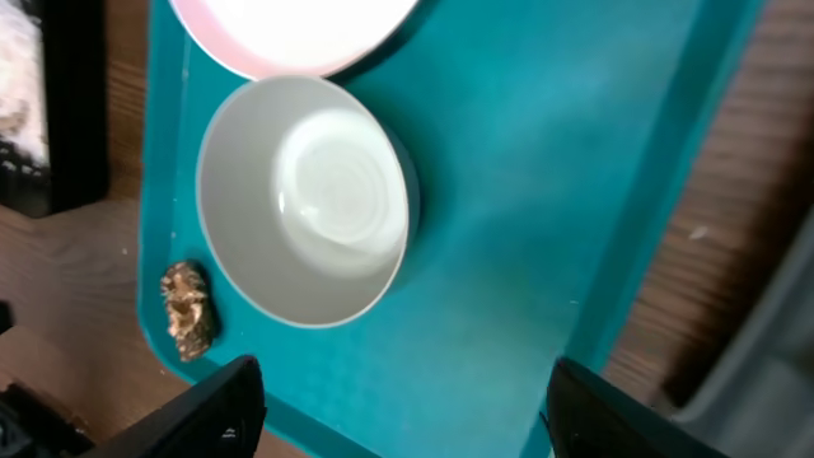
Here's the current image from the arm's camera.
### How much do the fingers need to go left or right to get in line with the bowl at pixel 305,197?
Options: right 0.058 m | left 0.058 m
left 0.058 m

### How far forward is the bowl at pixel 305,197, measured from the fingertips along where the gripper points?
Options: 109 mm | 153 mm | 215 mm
153 mm

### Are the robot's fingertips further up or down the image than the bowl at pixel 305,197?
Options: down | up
down

